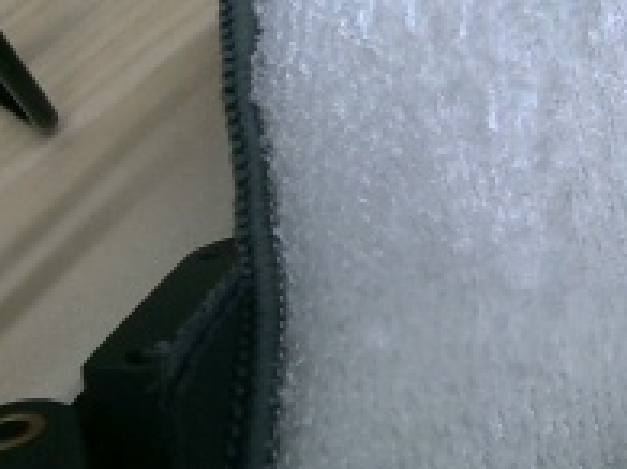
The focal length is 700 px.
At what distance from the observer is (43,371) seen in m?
0.117

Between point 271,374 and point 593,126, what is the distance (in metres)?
0.057

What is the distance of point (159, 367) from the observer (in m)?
0.067

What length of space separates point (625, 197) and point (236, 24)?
0.193 ft

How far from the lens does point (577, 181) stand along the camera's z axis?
9.3 cm

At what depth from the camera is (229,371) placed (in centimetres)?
8.1

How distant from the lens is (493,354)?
3.34 inches

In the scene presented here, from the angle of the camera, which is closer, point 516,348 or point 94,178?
point 516,348

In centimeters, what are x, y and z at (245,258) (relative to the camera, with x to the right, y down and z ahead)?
(-0.8, 0.3, 8.8)

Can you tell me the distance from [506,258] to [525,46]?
1.38 inches

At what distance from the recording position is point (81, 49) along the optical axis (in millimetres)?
141

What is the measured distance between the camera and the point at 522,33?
10.3cm

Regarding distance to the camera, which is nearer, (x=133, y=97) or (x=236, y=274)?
(x=236, y=274)

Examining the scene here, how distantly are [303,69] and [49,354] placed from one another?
6.1 cm

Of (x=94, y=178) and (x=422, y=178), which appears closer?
(x=422, y=178)

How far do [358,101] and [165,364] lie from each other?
0.152 ft

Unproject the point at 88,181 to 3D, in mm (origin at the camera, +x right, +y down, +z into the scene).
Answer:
(-38, -9, 130)

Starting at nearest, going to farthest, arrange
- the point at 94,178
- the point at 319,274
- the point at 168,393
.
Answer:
the point at 168,393 → the point at 319,274 → the point at 94,178

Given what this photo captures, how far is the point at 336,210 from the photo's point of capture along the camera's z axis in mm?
91

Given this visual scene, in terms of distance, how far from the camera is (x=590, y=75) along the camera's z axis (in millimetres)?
100

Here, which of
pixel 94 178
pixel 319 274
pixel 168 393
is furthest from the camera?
pixel 94 178

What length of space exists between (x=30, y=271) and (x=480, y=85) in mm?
79

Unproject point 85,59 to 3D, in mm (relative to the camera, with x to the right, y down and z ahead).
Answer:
(-42, -33, 140)
